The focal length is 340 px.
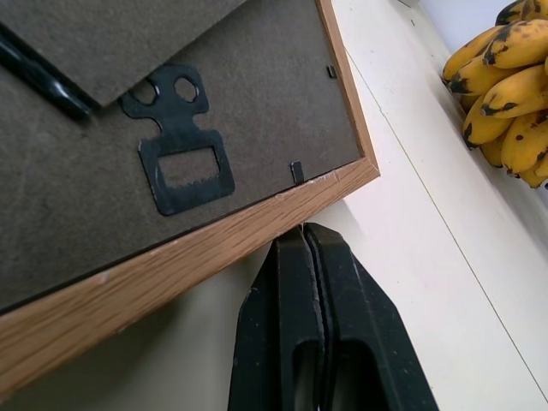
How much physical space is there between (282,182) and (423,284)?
120 millimetres

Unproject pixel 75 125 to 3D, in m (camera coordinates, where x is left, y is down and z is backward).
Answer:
(0.035, -0.014, -0.060)

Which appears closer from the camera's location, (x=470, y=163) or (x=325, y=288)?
(x=325, y=288)

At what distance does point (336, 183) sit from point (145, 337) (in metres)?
0.074

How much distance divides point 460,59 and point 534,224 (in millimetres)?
224

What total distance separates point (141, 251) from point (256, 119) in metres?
0.047

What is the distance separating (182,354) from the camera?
84 millimetres

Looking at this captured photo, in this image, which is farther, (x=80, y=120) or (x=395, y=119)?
(x=395, y=119)

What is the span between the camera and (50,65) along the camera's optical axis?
5.4 centimetres

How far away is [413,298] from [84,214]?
0.152m

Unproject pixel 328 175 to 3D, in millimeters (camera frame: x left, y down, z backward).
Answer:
(-19, -10, -110)

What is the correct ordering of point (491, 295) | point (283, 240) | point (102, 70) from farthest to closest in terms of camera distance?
point (491, 295)
point (283, 240)
point (102, 70)

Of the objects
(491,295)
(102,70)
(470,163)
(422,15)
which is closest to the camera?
(102,70)

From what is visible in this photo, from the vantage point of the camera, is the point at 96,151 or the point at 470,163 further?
the point at 470,163

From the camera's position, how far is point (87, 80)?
0.193ft

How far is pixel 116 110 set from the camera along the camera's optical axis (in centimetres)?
6.3

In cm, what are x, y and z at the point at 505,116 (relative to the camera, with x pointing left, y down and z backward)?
(-21.9, -8.2, -30.6)

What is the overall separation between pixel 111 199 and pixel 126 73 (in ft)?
0.081

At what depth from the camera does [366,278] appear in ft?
0.231

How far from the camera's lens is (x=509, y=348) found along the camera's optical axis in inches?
8.06

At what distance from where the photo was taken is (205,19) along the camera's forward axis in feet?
0.258

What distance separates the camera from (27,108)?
0.055m

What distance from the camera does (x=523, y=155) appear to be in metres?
0.325
